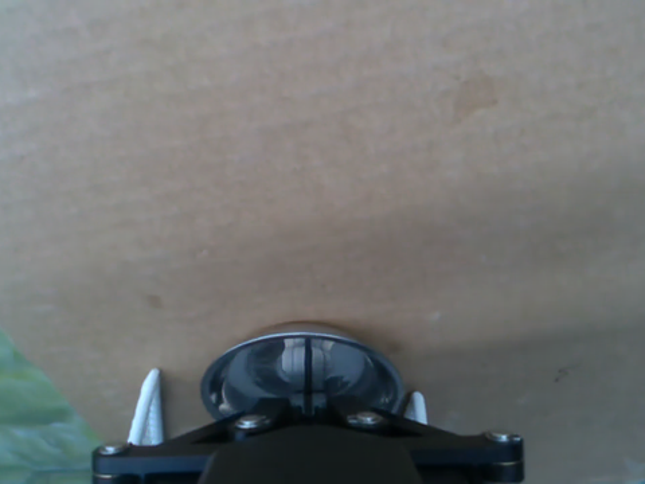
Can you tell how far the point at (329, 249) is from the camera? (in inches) 8.0 inches
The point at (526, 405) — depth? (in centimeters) 26.5 centimeters
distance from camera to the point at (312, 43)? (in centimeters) 15.6 centimeters
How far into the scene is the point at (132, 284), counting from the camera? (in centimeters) 21.6 centimeters
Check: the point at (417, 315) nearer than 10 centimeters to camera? no
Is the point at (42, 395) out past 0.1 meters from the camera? yes
